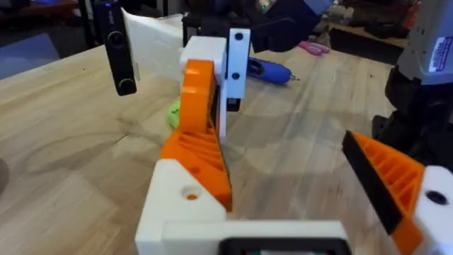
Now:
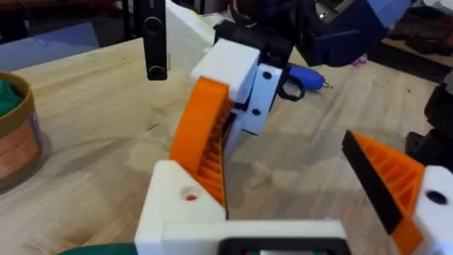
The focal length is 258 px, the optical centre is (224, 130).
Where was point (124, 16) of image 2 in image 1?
[84, 24]
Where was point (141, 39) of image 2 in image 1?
[103, 47]
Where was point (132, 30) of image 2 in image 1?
[94, 37]
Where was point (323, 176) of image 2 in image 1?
[298, 168]
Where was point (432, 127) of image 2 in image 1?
[394, 108]
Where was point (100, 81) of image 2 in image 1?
[60, 96]
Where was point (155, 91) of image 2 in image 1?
[120, 100]
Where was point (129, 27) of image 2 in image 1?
[90, 34]
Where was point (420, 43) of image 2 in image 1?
[377, 29]
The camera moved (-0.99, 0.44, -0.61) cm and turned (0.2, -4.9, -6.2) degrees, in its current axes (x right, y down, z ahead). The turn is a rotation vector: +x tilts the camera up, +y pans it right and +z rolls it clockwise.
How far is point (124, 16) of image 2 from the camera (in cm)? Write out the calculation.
Same point in image 1: (84, 24)
Lens distortion: small
Without the rotation = (84, 24) rotated by (-0.2, 4.9, 6.2) degrees = (123, 16)
Parallax in x = 123 - 124 = -1 px, too small to triangulate
Depth by eye ≈ 259.8 cm
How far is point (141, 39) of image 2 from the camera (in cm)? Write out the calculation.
Same point in image 1: (103, 47)
Lens distortion: small
Without the rotation = (103, 47) rotated by (-0.2, 4.9, 6.2) degrees = (138, 40)
Parallax in x = 138 - 141 = -3 px, too small to triangulate
Depth by eye ≈ 72.5 cm
